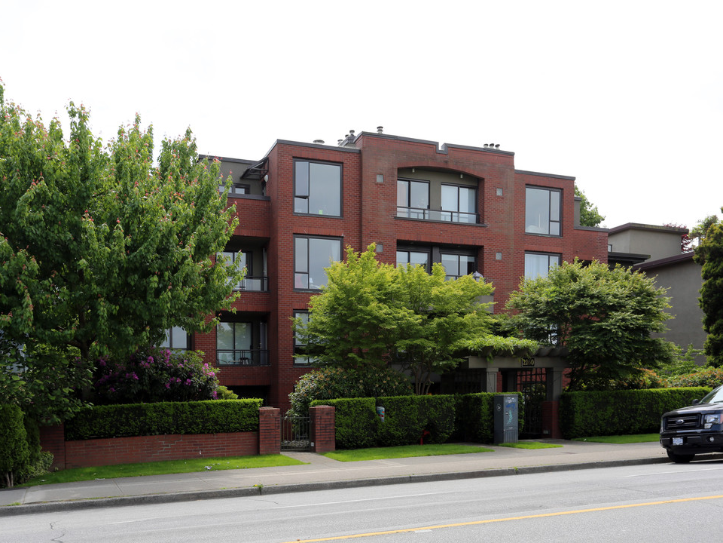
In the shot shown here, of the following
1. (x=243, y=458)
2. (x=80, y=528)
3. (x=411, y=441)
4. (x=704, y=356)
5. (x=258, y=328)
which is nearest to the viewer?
(x=80, y=528)

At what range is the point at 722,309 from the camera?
3114 cm

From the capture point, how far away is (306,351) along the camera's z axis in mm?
24165

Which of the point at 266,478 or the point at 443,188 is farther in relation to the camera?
the point at 443,188

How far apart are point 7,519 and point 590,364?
754 inches

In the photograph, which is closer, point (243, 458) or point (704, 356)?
point (243, 458)

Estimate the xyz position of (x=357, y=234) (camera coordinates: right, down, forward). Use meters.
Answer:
(-0.18, -1.54, 29.44)

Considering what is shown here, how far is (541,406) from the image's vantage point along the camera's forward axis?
24.6m

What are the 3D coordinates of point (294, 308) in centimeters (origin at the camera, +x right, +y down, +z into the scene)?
(-269, 147, 2827)

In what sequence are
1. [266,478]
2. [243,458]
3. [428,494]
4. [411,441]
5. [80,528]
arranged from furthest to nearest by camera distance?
[411,441]
[243,458]
[266,478]
[428,494]
[80,528]

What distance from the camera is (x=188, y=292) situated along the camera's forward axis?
53.6ft

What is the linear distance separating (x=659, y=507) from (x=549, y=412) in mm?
14396

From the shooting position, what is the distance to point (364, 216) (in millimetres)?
29219

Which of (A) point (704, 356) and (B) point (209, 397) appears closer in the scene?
(B) point (209, 397)

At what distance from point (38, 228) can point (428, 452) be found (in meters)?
11.5

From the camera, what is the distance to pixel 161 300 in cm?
1547

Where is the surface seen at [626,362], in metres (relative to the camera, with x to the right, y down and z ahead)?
(8.79, 3.01, 23.22)

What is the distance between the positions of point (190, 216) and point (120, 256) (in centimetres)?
244

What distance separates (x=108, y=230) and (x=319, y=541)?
9354 millimetres

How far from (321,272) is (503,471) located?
14.8m

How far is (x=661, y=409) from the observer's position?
81.1 feet

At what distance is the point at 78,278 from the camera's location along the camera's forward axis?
1560 cm

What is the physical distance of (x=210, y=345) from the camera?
91.3 ft
